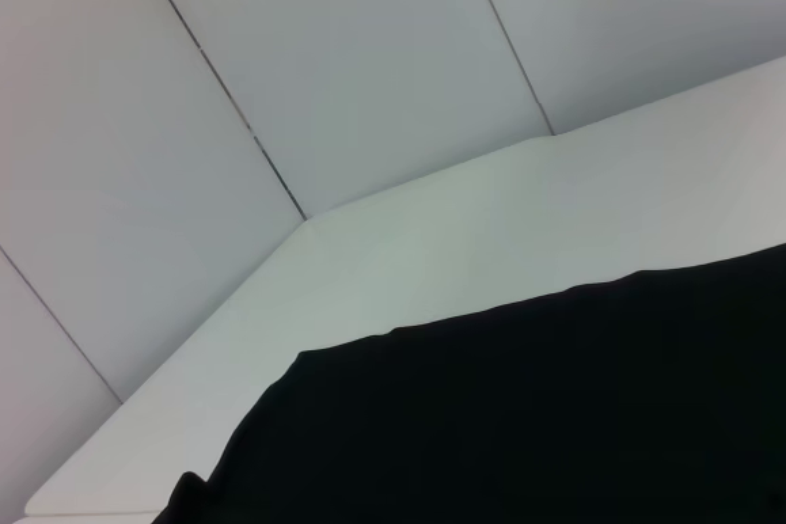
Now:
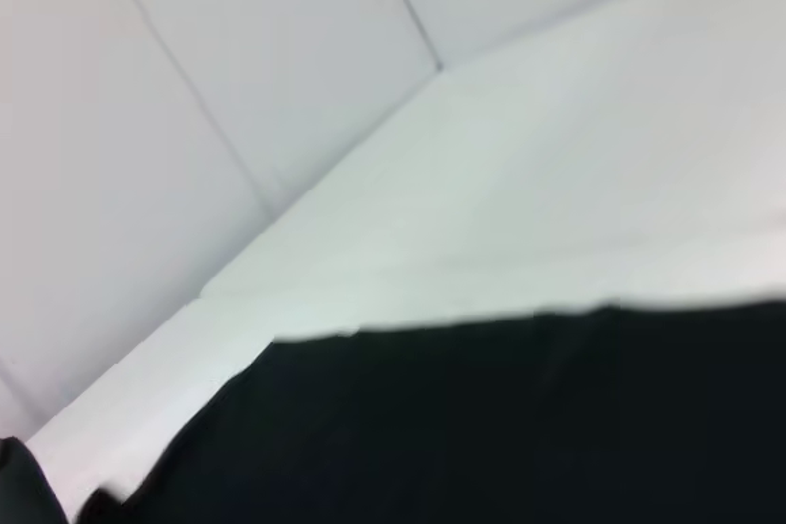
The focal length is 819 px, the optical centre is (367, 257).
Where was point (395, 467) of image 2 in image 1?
out of view
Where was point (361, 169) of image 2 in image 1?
[222, 340]
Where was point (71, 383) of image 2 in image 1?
out of view
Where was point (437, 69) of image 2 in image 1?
[304, 219]
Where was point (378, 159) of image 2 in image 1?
[240, 328]
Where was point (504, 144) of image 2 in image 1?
[380, 323]
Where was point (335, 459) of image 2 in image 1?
out of view
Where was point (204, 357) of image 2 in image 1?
out of view
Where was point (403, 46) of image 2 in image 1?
[267, 193]
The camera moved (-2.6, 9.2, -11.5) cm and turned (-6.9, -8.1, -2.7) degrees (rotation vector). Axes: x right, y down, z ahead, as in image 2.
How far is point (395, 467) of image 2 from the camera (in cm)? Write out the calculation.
In image 1: out of view, so can't triangulate
Depth: about 46.9 cm
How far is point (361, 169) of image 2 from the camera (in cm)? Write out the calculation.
In image 1: (222, 340)
Lens distortion: small
Corrected for the turn = (222, 340) rotated by (6.9, 8.1, 2.7) degrees = (338, 236)
Shift in y = 236 - 169 = 67 px
Pixels from centre = 236 - 257 = -21 px
Depth = (focal length * move down - pixels from centre * move ahead) / shift = (819 * 9.2 - (-21) * (-11.5)) / 67 = (7534.8 - 241.5) / 67 = 7293.3 / 67 = 108.9 cm
